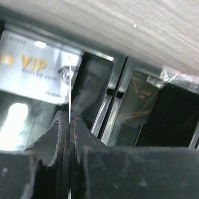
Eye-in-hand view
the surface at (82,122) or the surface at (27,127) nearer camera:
The surface at (82,122).
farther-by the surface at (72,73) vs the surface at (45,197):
7.1 inches.
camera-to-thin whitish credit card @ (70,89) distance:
9.0 inches.
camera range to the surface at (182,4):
11.5 inches.
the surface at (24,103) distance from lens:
8.9 inches.
